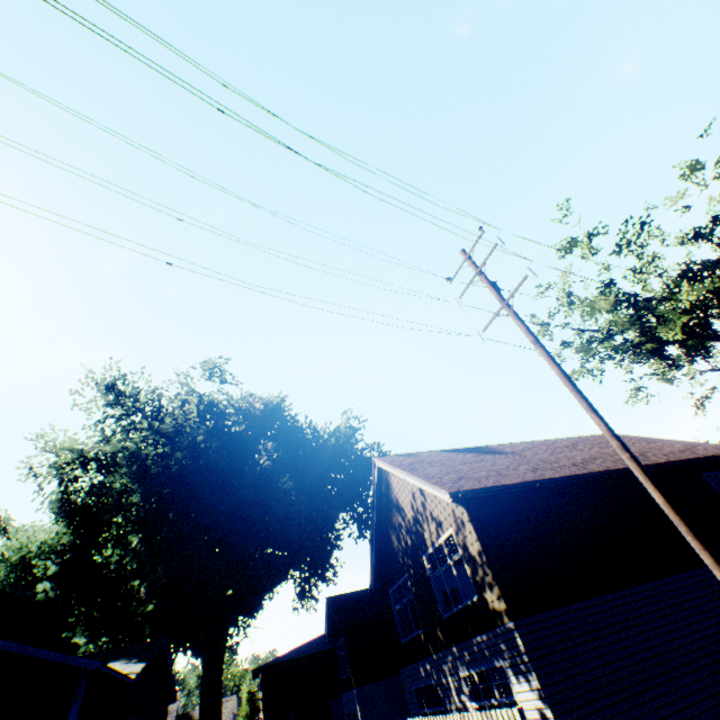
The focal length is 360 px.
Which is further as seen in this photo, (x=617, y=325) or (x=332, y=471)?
(x=332, y=471)

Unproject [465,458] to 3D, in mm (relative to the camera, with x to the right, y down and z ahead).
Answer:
(4844, 4533, 16578)

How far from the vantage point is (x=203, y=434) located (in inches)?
1275

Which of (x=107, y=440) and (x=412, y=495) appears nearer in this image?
(x=412, y=495)

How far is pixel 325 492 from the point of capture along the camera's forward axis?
32.9 metres

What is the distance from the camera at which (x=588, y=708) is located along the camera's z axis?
840 centimetres

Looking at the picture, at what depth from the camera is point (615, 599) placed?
1033 cm

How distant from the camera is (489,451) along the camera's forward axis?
1806cm

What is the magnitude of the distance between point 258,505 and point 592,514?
24.8 metres

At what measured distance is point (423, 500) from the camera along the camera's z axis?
13.9 metres

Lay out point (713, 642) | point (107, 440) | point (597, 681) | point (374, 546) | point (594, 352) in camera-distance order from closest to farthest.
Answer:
point (597, 681)
point (713, 642)
point (374, 546)
point (107, 440)
point (594, 352)

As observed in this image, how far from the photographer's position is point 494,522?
11211mm

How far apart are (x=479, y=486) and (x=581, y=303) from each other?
2055 cm

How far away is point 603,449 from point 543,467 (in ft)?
18.5

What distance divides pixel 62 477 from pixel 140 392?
741 centimetres

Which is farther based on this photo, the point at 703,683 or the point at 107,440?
the point at 107,440

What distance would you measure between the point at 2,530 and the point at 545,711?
254 feet

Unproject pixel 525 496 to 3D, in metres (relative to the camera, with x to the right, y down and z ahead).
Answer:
(5.59, 4.60, 12.12)

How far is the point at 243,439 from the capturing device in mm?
33062

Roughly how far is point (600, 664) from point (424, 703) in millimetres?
8291

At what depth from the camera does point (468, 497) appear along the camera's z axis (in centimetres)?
1152

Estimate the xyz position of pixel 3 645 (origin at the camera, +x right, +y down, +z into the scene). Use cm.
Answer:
(-1062, 851, 1074)

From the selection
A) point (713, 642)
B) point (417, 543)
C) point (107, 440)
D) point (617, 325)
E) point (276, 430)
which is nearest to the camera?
point (713, 642)
